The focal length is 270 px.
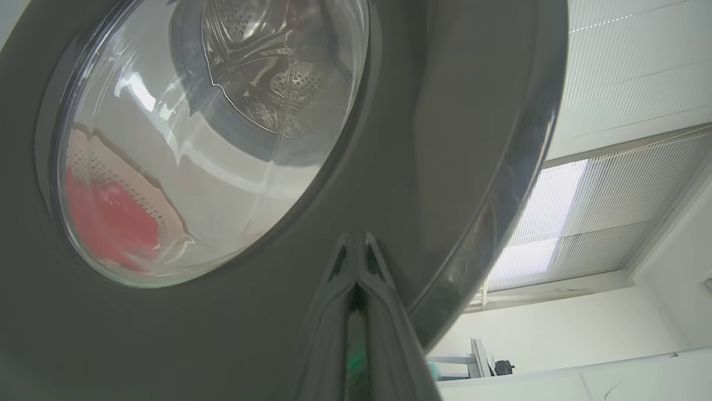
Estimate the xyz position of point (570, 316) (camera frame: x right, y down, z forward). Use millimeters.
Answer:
(1705, 966, 2085)

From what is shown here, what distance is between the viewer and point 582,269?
7.296 feet

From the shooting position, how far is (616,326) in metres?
1.93

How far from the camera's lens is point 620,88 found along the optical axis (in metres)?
1.22

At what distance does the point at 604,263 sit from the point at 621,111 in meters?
1.51

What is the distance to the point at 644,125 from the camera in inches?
52.80

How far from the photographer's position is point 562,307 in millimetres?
2149

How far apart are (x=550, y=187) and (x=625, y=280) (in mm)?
1340

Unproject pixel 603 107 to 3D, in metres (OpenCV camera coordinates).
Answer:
(1.224, -0.429, 1.290)

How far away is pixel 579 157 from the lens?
150.0cm

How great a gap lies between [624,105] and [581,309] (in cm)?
164.8

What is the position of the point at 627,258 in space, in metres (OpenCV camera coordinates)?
(2.209, 0.523, 2.106)

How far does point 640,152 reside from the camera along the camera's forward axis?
57.28 inches

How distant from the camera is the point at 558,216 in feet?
6.00

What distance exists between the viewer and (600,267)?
7.221 ft

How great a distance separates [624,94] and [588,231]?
107.9 cm

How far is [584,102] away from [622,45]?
0.27 metres

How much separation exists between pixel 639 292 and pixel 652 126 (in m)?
1.49
